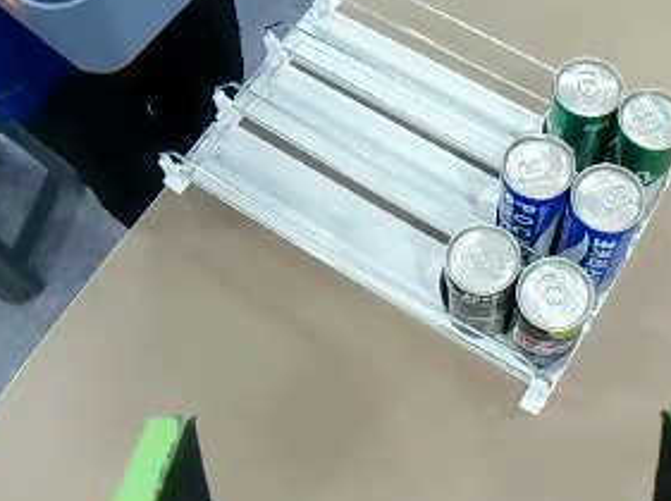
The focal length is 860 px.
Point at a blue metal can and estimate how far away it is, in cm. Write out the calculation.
Location: (538, 163)
Edge pixels: (503, 185), (568, 202)
Apparent span = sqrt((568 - 503)**2 + (202 - 185)**2) = 67 px
True span ~ 4.6 cm
Depth = focal length * true span / apparent span = 860 * 4.6 / 67 = 59.0 cm
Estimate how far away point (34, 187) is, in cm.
170.7
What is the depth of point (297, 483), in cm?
62.6
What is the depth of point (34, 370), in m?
0.667
